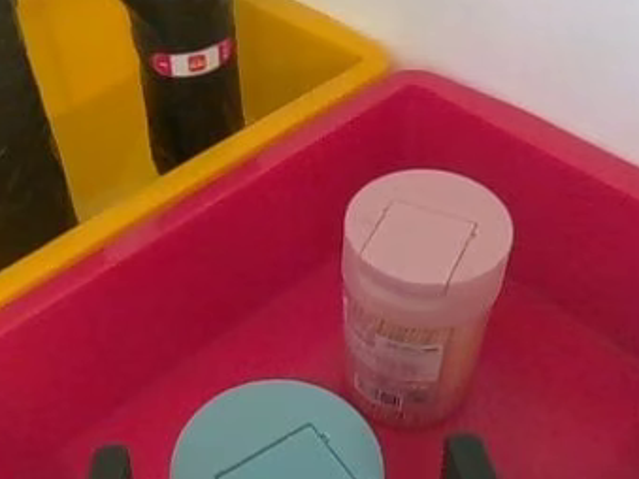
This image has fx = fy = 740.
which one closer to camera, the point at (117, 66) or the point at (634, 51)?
The point at (634, 51) is nearer.
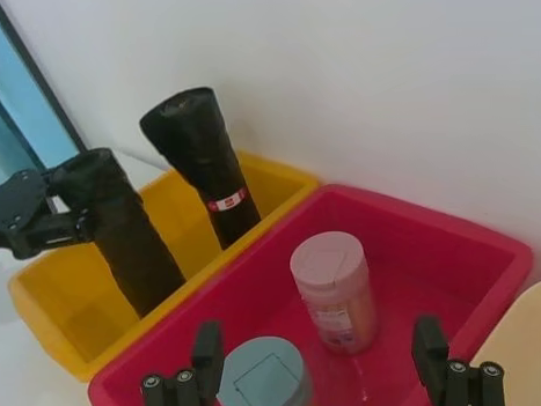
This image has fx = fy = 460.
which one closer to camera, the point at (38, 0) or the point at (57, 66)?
The point at (38, 0) is nearer.
